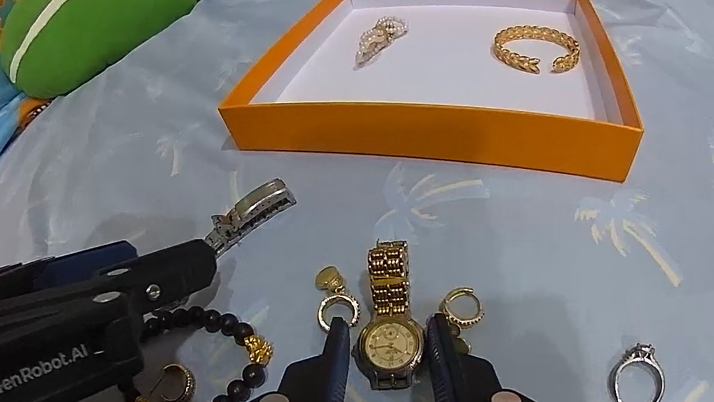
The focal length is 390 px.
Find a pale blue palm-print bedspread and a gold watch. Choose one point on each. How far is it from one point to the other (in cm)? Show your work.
Pale blue palm-print bedspread: at (661, 258), depth ≈ 12.8 cm
Gold watch: at (390, 343), depth ≈ 11.8 cm
Gap across the image ≈ 11.2 cm
Depth gap = 12.8 − 11.8 = 1.0 cm
Distance = √(gap across the image² + depth gap²) = √(11.2² + 1.0²) = 11.2 cm
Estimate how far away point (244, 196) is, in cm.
18.4
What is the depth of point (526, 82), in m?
0.21
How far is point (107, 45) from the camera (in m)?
0.39
